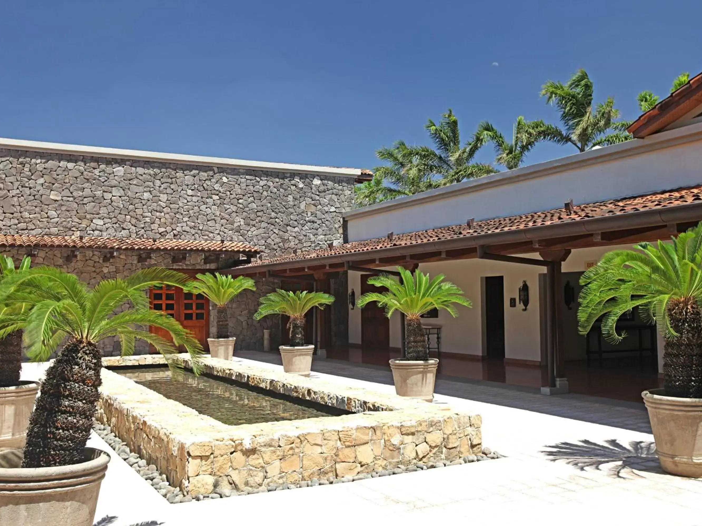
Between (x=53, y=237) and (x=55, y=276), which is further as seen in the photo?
(x=53, y=237)

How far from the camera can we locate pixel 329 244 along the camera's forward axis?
79.1ft

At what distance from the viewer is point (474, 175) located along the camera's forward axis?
30.3 metres

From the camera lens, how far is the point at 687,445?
18.9 ft

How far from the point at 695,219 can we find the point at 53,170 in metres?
18.3

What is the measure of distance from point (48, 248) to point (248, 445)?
579 inches

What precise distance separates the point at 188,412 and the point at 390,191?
87.0ft

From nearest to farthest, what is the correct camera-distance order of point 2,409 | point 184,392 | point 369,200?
point 2,409
point 184,392
point 369,200

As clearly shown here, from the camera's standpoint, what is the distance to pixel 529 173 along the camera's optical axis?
14.4m

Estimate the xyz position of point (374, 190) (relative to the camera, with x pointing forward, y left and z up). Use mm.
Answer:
(32568, -1203, 3708)

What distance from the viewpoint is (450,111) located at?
31.3 metres

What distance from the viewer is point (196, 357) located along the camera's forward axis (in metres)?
5.68

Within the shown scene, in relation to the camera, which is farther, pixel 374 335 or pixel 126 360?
pixel 374 335

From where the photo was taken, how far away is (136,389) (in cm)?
900

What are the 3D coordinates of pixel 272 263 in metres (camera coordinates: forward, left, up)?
(17.66, 2.19, -0.03)

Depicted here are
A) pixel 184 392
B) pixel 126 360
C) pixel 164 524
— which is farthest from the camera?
pixel 126 360

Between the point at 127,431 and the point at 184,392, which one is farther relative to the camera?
the point at 184,392

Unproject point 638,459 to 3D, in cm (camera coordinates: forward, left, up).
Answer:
(646, -288, -197)

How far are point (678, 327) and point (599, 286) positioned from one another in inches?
34.6

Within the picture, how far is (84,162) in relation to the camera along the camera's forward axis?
20290 millimetres

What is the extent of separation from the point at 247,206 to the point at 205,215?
5.10 ft

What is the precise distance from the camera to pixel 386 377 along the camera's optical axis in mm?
13560

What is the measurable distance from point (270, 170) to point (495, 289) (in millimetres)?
9930
